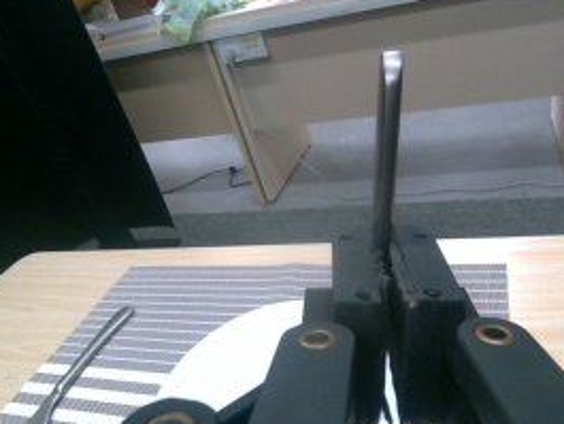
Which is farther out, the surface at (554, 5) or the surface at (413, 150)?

The surface at (413, 150)

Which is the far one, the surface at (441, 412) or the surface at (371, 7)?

The surface at (371, 7)

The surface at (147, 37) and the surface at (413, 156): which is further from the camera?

The surface at (413, 156)

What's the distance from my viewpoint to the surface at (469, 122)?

About 2.13 metres

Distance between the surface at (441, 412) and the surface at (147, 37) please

About 1.80 metres

